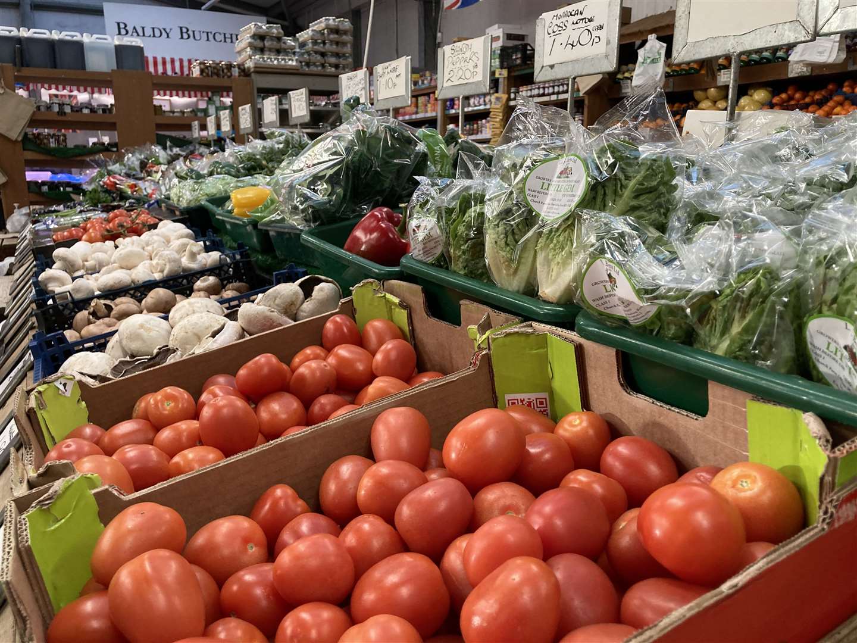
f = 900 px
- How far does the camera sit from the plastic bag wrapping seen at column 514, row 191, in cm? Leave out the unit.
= 76.9
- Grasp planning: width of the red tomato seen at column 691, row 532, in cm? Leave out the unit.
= 6.1
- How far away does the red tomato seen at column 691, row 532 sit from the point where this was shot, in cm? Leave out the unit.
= 48.8
